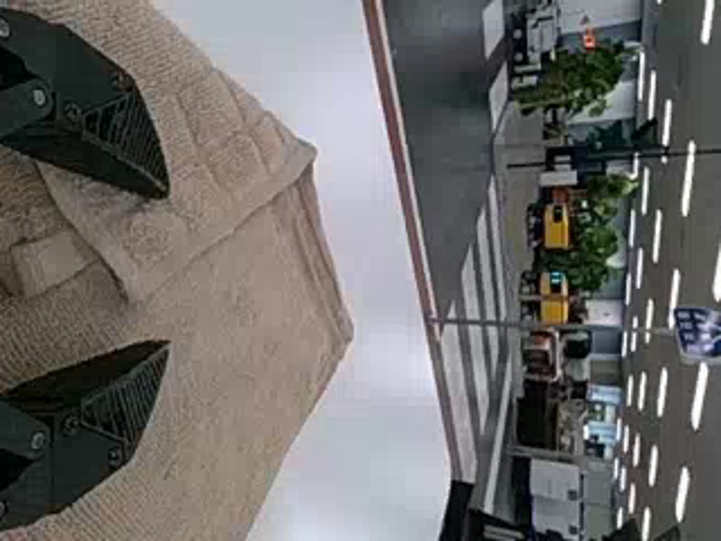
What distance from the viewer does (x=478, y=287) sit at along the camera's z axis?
17.792 ft

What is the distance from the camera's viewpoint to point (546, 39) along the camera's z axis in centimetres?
841.2

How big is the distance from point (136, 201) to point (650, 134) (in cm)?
688.5

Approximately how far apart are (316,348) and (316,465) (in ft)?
0.336

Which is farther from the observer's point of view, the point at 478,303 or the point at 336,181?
the point at 478,303

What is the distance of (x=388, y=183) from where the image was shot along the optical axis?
1.620ft

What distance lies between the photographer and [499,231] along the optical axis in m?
6.680

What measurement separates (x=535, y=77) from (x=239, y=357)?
936.5cm

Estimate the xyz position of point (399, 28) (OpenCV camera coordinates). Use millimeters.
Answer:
(254, -1573, 3158)

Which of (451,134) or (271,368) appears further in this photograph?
(451,134)

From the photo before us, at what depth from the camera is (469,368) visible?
490.0 centimetres

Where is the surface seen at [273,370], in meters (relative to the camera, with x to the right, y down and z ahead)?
(-0.053, 0.062, 0.298)

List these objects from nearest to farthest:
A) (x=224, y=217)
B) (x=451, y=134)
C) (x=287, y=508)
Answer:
(x=224, y=217), (x=287, y=508), (x=451, y=134)

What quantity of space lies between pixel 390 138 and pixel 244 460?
2.897m

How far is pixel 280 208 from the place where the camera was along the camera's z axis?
301 mm

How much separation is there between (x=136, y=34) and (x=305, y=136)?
154mm

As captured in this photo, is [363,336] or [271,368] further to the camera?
[363,336]

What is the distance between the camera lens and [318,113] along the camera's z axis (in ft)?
1.216

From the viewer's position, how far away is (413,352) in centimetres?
57.5

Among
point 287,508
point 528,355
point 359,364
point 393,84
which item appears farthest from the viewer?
point 528,355

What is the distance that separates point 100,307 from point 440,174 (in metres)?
4.010

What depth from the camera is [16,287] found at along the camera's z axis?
164 mm

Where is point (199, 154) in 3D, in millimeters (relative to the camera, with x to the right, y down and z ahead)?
(-78, -56, 233)
